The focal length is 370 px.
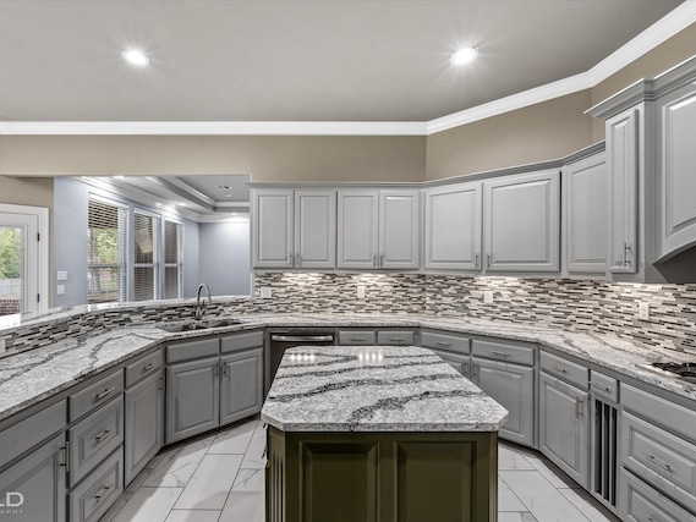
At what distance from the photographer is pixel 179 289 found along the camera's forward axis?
7.50m

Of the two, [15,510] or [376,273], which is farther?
[376,273]

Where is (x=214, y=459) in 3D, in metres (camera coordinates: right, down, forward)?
(-0.99, 1.47, 2.67)

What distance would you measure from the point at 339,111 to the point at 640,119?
2.36m

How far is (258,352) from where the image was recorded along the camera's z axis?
3.25m

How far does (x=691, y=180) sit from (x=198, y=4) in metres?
2.75

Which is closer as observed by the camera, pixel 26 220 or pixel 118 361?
pixel 118 361

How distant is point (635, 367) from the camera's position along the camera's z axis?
2.03 m

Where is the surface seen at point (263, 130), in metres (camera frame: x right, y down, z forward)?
(-0.90, -1.38, 3.82)

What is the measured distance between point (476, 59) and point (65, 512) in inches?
144

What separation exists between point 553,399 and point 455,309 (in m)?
1.29

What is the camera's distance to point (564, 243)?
2.86 meters

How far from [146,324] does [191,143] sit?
1903 millimetres

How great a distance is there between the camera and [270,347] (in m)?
3.32

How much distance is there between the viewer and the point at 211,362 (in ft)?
9.64

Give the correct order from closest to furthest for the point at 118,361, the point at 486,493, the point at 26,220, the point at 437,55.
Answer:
the point at 486,493 < the point at 118,361 < the point at 437,55 < the point at 26,220

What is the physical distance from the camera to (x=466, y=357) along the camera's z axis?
3073 mm

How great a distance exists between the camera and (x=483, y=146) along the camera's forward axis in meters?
3.60

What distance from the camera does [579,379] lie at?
2370mm

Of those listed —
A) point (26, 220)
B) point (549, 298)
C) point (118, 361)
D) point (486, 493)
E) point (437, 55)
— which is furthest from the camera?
point (26, 220)

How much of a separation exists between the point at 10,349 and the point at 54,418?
2.72 feet

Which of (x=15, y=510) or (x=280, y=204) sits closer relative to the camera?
(x=15, y=510)

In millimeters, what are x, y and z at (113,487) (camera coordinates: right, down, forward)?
(-1373, 1319, 2077)
